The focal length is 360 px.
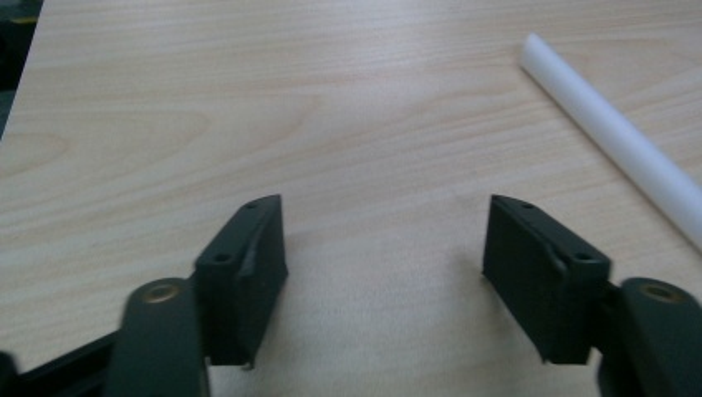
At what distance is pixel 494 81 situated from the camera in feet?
0.500

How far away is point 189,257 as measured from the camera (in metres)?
0.107

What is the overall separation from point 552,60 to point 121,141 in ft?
0.563

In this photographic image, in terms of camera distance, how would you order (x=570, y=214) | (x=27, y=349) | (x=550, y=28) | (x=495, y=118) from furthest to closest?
(x=550, y=28) → (x=495, y=118) → (x=570, y=214) → (x=27, y=349)

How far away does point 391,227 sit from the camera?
116mm

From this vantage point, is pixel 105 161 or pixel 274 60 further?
pixel 274 60

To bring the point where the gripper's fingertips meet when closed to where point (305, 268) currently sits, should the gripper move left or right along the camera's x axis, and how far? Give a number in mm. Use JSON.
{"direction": "left", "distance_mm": 23}

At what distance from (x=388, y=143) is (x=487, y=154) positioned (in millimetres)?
37

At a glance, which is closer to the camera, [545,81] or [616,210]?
[616,210]

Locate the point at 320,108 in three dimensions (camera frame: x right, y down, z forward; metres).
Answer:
(-0.012, -0.035, 0.140)

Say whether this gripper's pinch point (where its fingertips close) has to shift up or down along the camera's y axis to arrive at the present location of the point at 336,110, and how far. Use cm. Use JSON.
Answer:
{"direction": "up", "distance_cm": 4.2}

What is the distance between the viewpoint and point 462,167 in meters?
0.129

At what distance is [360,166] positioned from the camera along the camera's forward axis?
0.416 ft

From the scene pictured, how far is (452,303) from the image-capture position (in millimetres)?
104

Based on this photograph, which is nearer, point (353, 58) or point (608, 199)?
point (608, 199)

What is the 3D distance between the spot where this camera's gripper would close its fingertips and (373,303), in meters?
0.025

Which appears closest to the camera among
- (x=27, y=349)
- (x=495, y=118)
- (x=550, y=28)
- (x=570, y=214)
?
(x=27, y=349)

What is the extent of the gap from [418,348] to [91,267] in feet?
0.316

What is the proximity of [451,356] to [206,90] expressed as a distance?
128 mm

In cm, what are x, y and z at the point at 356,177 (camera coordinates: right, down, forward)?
(0.2, -0.7, 12.4)

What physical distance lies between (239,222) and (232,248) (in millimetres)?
11

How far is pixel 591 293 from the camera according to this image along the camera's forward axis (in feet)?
0.211

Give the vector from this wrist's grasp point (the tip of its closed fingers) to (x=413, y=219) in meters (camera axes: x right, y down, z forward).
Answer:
(0.011, -0.001, 0.004)

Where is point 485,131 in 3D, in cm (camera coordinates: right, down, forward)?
(5.2, -2.6, 13.8)

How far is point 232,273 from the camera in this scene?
0.207 feet

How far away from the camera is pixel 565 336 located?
6.8 cm

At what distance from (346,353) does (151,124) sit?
0.348ft
